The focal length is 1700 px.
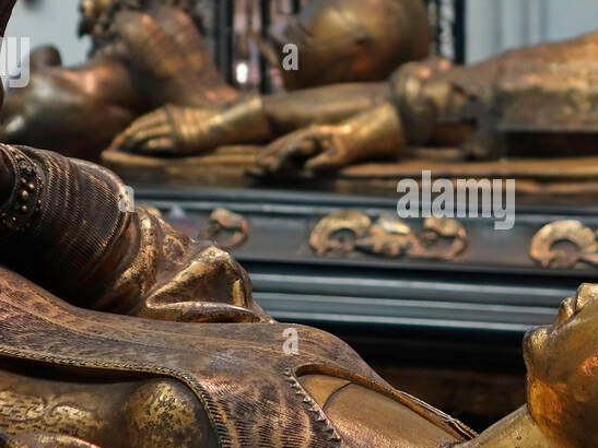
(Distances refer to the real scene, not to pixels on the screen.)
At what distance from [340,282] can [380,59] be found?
138 centimetres

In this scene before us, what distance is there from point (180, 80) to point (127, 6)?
12.5 inches

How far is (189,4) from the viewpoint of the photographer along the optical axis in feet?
18.7

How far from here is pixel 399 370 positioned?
4025mm

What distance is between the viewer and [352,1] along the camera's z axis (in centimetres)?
543

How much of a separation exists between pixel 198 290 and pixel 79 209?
0.62 ft

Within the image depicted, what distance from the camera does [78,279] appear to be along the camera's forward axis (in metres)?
2.12

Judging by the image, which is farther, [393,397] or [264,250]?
[264,250]

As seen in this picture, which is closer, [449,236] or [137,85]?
[449,236]

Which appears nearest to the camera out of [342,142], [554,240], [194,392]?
[194,392]

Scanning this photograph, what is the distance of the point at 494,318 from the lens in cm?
392

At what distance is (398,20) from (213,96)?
2.09 feet

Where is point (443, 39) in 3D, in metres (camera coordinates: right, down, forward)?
(0.76, -0.97, 8.96)

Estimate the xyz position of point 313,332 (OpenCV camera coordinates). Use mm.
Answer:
(17, 129, 2019)

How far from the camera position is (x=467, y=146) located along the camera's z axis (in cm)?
495

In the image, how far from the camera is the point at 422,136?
16.5 feet

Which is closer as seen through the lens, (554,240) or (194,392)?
(194,392)

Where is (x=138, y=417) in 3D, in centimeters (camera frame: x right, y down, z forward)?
(-17, 20, 178)

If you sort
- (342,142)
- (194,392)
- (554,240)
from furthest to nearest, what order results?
(342,142), (554,240), (194,392)

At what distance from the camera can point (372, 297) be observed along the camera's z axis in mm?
4147

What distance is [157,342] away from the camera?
1.90 meters

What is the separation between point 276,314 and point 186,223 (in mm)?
562

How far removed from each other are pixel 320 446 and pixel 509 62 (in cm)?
334
